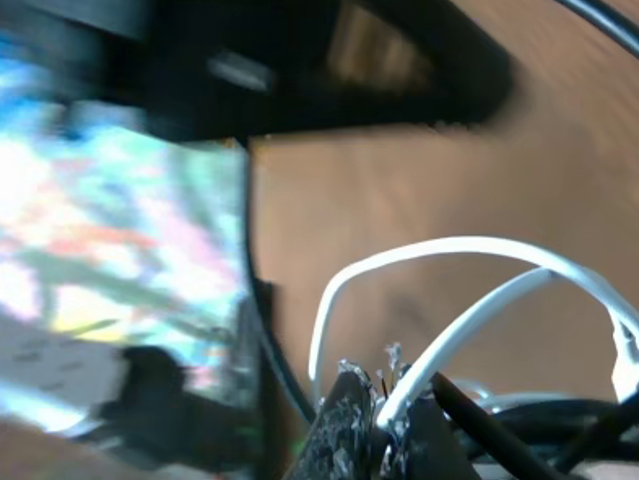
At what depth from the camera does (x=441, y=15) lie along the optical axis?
0.370ft

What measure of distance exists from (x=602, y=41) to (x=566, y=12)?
0.261ft

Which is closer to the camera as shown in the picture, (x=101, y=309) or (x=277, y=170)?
(x=277, y=170)

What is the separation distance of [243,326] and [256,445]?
0.167 metres

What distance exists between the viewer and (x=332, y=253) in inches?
24.21

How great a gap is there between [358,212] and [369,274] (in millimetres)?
102

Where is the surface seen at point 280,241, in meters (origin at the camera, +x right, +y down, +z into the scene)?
(-0.051, 0.002, 0.732)

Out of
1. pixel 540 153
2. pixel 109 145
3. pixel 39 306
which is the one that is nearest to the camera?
pixel 540 153

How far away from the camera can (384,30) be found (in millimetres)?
117

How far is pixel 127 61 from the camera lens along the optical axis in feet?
0.372

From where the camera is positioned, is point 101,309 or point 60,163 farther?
point 101,309

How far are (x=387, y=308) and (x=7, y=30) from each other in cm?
39.6

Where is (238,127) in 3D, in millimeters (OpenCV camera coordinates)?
(-18, -25, 119)

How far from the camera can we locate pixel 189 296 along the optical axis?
1.225 metres

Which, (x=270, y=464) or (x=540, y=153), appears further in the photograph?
(x=270, y=464)

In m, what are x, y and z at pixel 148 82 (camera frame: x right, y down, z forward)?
(-0.035, -0.033, 0.114)

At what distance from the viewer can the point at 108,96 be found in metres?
0.117

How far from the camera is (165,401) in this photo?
1.533 feet

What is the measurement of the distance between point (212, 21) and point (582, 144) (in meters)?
0.376

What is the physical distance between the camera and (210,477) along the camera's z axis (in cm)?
49.1

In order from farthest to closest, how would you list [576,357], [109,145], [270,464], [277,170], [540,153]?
[109,145] > [277,170] > [270,464] > [540,153] > [576,357]

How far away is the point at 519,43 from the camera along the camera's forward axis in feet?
1.769

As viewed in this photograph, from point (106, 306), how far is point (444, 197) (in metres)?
0.963
